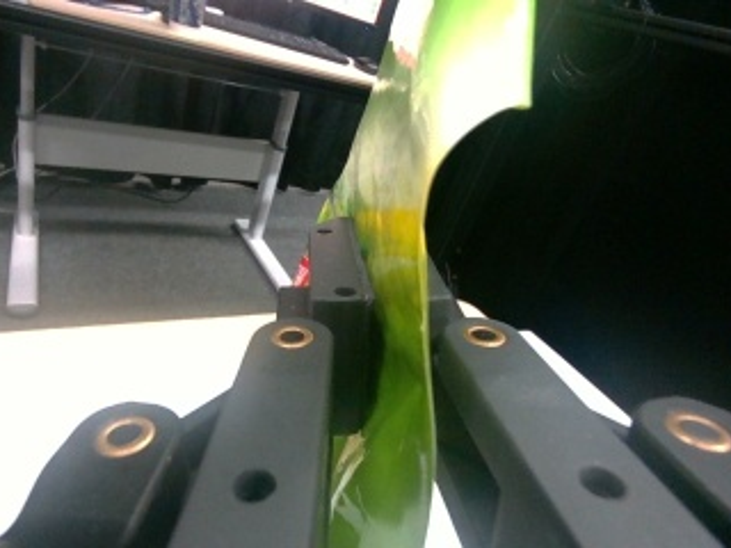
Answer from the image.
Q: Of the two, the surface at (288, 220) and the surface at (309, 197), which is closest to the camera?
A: the surface at (288, 220)
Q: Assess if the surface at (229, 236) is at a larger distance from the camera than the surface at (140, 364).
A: yes
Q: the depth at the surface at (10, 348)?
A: 30 centimetres
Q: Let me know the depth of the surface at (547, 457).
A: 6 centimetres
